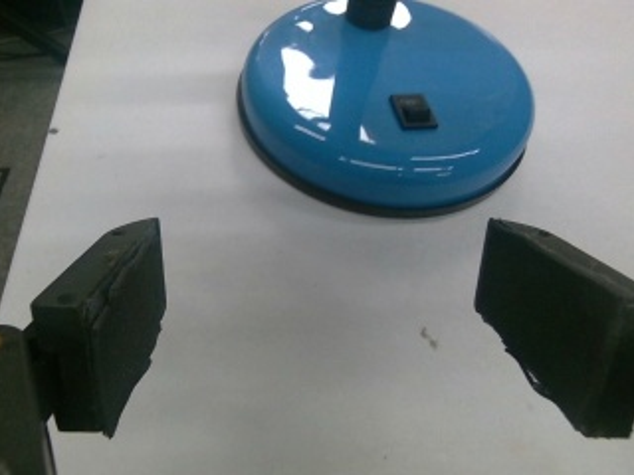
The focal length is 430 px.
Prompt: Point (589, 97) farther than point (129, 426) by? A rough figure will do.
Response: Approximately 12 centimeters

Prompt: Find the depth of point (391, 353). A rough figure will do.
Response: Approximately 15 centimeters

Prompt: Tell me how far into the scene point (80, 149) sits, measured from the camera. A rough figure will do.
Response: Approximately 19 centimeters

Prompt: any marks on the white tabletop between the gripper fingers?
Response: Yes, there's a small brownish smudge on the white surface, nearer the right finger.

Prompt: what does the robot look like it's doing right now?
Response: The open gripper seems to be approaching the lamp-like object on the table, perhaps to work its switch, but the exact task isn't clear.

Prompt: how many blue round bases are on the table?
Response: just one

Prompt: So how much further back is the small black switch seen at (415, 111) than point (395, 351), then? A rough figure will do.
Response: Approximately 3 centimeters

